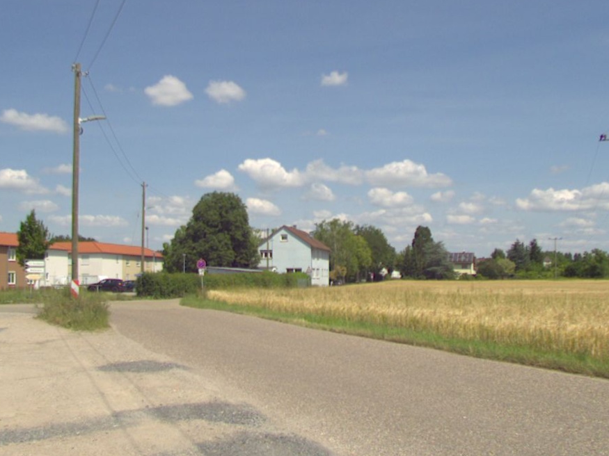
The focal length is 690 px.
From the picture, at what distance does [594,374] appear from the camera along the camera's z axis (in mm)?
9302

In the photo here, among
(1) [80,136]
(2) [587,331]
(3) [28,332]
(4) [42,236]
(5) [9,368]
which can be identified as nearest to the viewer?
(5) [9,368]

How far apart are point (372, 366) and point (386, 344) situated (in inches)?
146

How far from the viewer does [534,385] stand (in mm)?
8455

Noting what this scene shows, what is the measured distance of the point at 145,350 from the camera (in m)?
13.4

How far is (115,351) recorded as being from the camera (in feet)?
44.1

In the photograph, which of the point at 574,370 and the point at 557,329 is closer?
the point at 574,370

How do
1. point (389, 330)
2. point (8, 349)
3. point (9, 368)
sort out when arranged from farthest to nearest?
point (389, 330), point (8, 349), point (9, 368)

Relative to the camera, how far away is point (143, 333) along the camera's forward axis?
17311 mm

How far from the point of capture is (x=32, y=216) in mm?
49609

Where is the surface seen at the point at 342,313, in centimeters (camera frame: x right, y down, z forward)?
(106, 243, 2027)

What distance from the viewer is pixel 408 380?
893 cm

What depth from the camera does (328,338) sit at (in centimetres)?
1537

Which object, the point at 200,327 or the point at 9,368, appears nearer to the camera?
the point at 9,368

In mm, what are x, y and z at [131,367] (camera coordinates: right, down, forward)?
(-2728, 2141, 10666)

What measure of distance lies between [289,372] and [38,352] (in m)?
6.33

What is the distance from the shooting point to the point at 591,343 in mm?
11734

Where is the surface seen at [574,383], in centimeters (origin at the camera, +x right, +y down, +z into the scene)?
(333, 189, 886)

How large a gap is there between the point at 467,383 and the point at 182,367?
4554mm

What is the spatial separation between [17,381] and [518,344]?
346 inches

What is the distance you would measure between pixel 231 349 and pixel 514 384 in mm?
5956

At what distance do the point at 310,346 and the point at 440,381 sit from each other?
483 cm

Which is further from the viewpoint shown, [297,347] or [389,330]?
[389,330]
